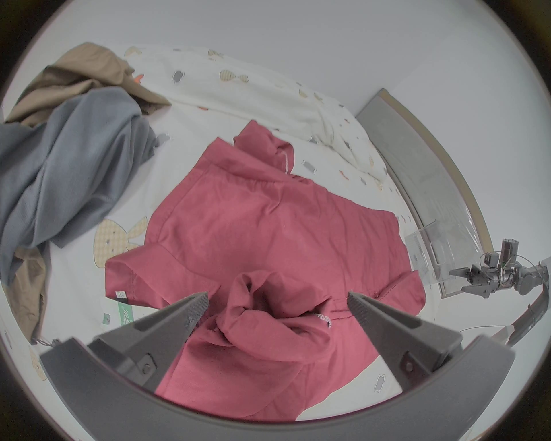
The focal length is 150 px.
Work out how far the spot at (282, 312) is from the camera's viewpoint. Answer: Roughly 0.144m
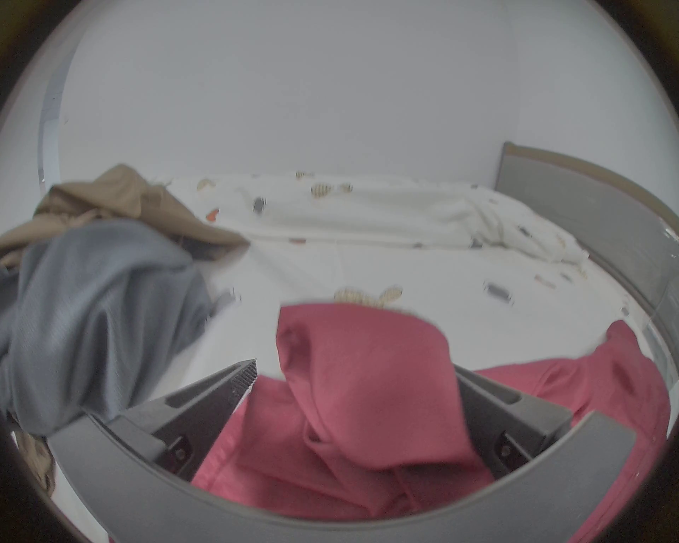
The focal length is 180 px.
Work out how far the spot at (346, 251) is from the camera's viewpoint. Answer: Roughly 0.277m
